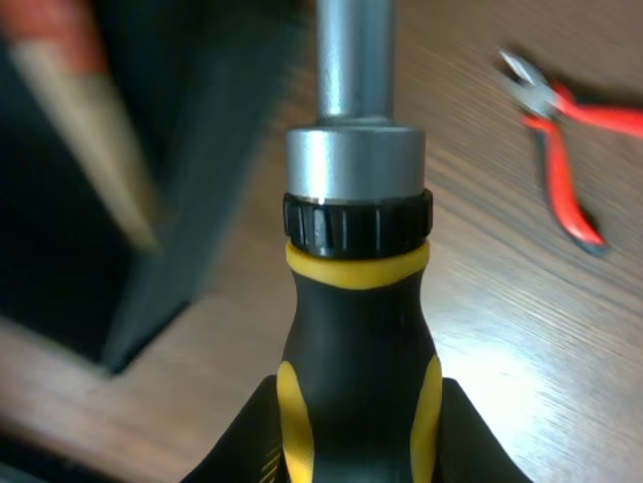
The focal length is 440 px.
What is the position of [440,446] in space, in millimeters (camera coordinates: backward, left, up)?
(-64, -18, -31)

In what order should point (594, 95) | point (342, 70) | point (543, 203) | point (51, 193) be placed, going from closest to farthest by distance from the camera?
point (342, 70), point (594, 95), point (543, 203), point (51, 193)

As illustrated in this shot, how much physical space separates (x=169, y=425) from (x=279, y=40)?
11.00 inches

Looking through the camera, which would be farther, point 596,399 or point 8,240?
point 8,240

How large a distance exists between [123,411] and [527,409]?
0.288 m

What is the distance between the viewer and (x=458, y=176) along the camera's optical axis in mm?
227

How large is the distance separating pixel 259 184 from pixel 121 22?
10.7 centimetres

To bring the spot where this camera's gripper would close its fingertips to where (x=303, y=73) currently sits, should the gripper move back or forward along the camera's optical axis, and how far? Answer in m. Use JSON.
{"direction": "forward", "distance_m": 0.130}

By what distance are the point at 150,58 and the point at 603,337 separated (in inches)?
11.74

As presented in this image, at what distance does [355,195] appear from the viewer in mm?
65

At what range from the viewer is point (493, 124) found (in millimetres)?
214

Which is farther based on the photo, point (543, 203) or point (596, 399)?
point (596, 399)

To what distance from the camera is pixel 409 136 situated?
0.217ft

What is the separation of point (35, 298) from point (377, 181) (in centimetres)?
31.7

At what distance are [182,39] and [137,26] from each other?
0.96 inches

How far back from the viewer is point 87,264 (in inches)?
11.41

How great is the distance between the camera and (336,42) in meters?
0.065

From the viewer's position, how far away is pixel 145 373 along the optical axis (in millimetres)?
319

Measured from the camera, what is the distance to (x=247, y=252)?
10.57 inches

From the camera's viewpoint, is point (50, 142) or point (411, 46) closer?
point (411, 46)

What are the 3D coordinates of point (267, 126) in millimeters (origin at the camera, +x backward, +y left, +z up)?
(-238, 29, 62)

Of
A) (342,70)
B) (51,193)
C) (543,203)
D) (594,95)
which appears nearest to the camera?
(342,70)

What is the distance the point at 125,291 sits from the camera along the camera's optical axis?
0.292 meters

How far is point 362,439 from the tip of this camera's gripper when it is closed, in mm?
24

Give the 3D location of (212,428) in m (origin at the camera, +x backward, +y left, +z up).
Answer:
(-0.326, 0.079, -0.137)

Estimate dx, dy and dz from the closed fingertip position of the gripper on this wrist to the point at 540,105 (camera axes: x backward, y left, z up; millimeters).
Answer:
(-111, -101, 102)

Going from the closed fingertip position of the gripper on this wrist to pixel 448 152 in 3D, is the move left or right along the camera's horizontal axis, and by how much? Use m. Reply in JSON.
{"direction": "right", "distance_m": 0.059}
